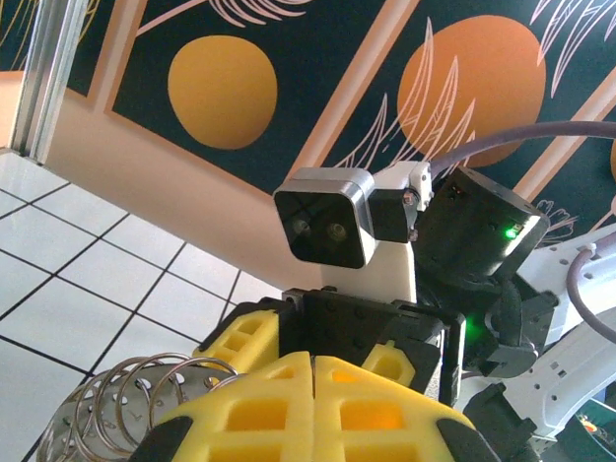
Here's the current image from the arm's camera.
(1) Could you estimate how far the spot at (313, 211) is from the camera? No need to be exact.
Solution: Approx. 174mm
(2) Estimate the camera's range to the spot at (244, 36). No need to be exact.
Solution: Approx. 592mm
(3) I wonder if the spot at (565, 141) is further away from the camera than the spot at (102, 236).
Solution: Yes
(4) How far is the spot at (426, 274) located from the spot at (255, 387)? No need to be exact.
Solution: Approx. 182mm
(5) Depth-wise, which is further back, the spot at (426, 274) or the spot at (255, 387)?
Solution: The spot at (426, 274)
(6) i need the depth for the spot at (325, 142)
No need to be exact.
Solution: Approx. 655mm
